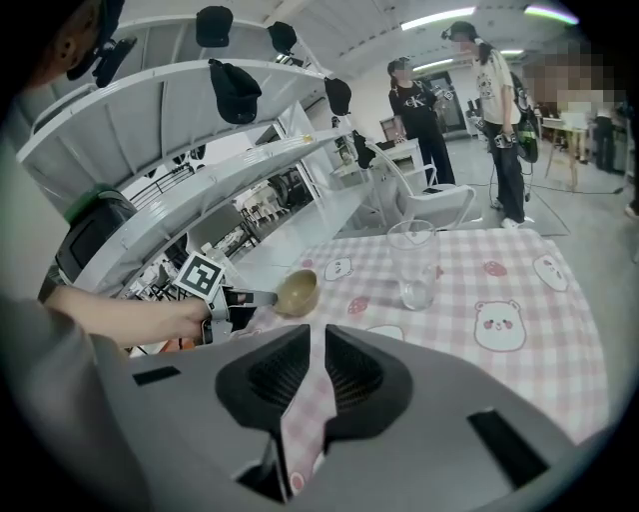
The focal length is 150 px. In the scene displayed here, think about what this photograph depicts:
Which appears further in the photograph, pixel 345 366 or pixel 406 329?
pixel 406 329

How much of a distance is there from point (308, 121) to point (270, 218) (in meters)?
2.683

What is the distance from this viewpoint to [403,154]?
0.953m

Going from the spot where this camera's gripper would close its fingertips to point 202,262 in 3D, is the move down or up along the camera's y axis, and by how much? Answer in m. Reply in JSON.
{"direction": "up", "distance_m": 0.035}

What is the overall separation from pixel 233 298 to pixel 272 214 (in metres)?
3.472

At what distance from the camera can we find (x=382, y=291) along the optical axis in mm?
268

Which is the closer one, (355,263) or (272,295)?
(272,295)

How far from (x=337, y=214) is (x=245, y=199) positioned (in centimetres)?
331.2

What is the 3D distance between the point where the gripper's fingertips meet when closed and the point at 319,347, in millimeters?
173

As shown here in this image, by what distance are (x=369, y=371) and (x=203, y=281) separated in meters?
0.260

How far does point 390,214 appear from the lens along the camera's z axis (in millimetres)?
1239

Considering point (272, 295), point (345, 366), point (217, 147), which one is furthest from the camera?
point (217, 147)

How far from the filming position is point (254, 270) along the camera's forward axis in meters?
0.658

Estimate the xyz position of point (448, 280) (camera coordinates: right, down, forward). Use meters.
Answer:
(0.219, 0.049, 0.211)

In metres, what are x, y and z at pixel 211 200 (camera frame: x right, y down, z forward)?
(-0.532, -0.248, 0.611)

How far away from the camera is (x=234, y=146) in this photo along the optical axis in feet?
9.703

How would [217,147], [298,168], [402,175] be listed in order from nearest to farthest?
[402,175], [298,168], [217,147]

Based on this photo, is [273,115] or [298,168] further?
[298,168]

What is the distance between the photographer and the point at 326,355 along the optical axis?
0.100 metres

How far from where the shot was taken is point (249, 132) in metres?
3.319

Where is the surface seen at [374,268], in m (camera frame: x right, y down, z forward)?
(0.120, 0.037, 0.323)

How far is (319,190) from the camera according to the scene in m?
1.443

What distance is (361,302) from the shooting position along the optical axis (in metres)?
0.272

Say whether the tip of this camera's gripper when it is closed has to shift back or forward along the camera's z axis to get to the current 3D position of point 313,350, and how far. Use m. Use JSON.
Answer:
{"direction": "forward", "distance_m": 0.130}

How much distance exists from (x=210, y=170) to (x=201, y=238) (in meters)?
0.750

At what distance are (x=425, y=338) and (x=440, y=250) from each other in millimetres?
185

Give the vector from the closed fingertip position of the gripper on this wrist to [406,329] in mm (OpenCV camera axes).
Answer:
(135, 63, 86)
